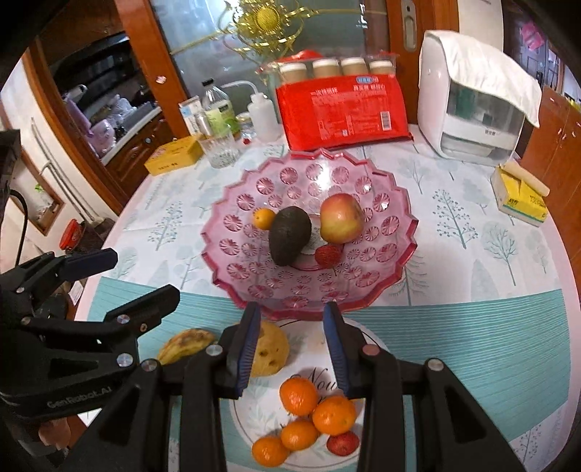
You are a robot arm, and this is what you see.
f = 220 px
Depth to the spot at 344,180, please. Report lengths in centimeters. 33.3
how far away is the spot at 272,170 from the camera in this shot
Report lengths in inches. 13.8
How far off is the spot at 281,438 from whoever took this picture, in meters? 0.169
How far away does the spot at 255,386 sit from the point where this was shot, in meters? 0.228
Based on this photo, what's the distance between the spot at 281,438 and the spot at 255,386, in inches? 2.9
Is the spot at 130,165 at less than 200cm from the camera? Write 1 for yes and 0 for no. 1
